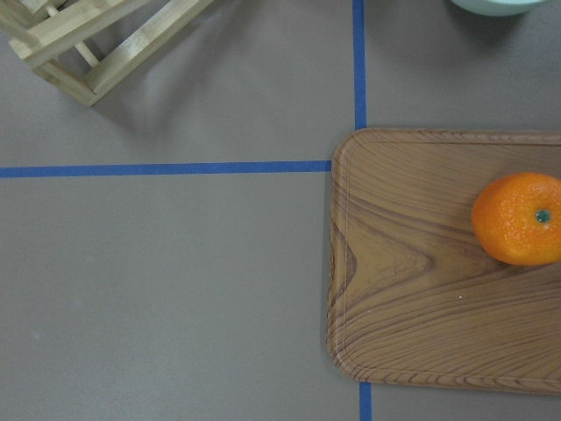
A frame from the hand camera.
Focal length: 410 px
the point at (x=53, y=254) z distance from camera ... 38.2 cm
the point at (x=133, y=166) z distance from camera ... 38.1 cm
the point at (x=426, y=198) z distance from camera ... 34.3 cm
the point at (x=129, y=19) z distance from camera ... 39.0 cm
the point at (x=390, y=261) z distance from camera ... 34.2 cm
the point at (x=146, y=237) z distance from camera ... 37.5 cm
